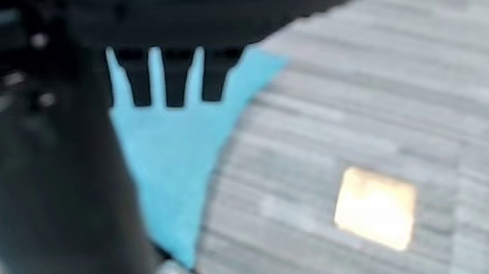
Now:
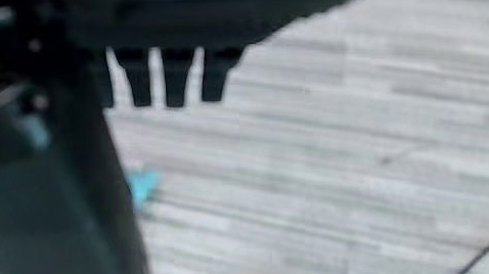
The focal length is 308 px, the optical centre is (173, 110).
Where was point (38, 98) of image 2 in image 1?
on the gripper
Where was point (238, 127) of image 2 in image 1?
[355, 40]
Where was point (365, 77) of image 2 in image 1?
[486, 8]
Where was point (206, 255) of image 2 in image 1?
[319, 138]
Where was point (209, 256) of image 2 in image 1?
[322, 139]
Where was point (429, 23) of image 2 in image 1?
out of view
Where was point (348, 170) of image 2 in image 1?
[465, 83]
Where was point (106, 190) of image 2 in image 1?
on the gripper
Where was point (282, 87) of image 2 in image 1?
[402, 10]
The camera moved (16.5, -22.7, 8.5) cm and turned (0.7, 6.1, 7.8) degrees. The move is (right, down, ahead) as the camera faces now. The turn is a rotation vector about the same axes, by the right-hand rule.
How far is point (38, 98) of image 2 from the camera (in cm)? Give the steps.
Match in image 1: it moves with the camera, so can't triangulate
Depth by eye: about 5.8 cm
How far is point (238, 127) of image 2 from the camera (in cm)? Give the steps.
Match in image 1: (355, 40)
Lens distortion: small
Without the rotation = (355, 40) rotated by (-0.7, -6.1, -7.8) degrees = (303, 27)
Parallax in y = 27 - 127 = -100 px
Pixels from centre = 27 - 110 = -83 px
Depth = (focal length * move down - pixels from centre * move ahead) / parallax = (308 * (-22.7) - (-83) * 8.5) / (-100) = (-6991.6 - (-705.5)) / (-100) = -6286.1 / (-100) = 62.9 cm
